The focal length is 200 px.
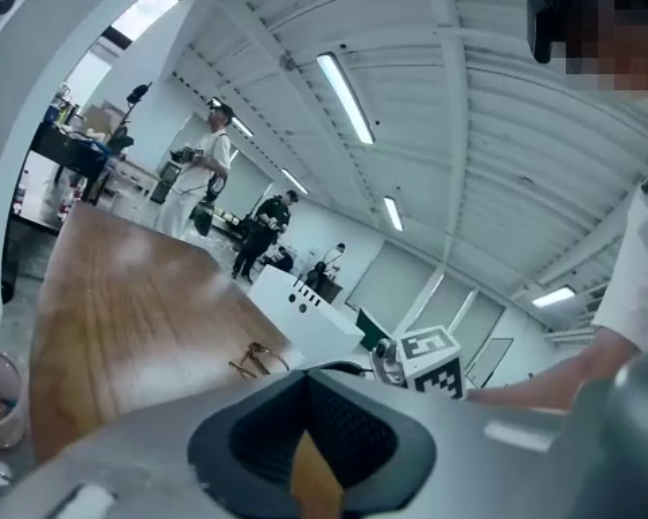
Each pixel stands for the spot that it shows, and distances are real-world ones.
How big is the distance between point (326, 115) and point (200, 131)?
3774 mm

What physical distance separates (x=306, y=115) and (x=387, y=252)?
3.305 meters

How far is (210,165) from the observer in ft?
4.948

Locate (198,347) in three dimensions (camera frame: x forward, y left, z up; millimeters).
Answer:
(329, 239, -171)

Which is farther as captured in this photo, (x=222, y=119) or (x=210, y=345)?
(x=222, y=119)

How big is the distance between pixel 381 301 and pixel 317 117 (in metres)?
3.861

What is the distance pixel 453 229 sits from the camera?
324.8 centimetres

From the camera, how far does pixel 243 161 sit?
15.611 feet

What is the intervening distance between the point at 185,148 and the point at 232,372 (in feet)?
6.326

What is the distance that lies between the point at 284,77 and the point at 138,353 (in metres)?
3.055

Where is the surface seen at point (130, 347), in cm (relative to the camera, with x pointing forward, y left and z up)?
(21.0, 28.9, -13.3)

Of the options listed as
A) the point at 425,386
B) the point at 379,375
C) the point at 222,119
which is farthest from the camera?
the point at 222,119

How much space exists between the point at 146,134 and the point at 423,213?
6488mm

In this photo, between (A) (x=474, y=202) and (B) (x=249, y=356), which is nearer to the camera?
(B) (x=249, y=356)

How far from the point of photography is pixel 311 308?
228.2 centimetres

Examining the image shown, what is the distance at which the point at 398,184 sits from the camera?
11.303 ft

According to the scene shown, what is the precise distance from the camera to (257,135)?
4.324 metres

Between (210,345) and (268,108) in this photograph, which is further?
(268,108)

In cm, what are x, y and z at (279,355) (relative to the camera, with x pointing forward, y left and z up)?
(49.7, 11.4, -25.5)

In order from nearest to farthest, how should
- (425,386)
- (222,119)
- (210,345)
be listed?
(425,386)
(210,345)
(222,119)

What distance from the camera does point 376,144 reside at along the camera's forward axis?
9.258ft

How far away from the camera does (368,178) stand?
152.10 inches

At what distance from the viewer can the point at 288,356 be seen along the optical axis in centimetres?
52.5
